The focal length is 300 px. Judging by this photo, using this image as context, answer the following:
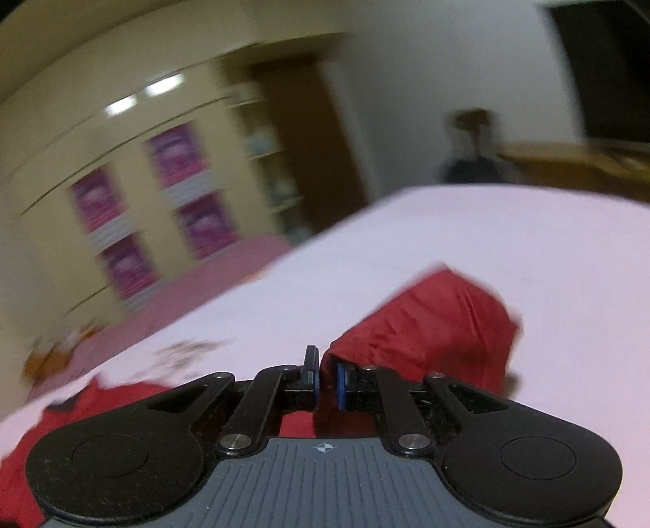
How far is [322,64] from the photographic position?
2.720 meters

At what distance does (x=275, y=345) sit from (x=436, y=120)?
2.268 m

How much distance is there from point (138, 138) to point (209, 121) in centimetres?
60.9

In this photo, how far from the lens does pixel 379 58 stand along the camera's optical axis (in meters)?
2.060

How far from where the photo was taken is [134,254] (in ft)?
7.055

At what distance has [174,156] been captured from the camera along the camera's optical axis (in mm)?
2071

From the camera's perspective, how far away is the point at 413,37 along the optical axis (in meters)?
1.594

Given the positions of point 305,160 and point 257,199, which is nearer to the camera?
point 257,199

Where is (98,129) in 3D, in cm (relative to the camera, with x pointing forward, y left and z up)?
(170.9, 185.1, 123.2)

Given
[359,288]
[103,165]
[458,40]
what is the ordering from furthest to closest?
[103,165] → [458,40] → [359,288]

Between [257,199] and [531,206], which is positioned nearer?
[531,206]

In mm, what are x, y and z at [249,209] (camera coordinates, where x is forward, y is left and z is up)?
(2455, 652, 603)

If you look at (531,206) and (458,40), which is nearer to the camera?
(531,206)

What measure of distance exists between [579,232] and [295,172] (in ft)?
9.604

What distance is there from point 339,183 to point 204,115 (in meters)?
1.622

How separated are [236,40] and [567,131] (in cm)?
256.1

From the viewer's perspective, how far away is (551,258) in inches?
12.03

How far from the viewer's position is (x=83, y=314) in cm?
204.7

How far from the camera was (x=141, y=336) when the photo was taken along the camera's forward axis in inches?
54.93

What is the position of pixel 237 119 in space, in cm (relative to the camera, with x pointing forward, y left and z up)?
(219.6, 74.7, 135.3)

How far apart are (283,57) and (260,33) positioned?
546 millimetres

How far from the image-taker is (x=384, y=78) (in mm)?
2178

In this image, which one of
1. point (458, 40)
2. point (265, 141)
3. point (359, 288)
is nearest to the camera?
point (359, 288)
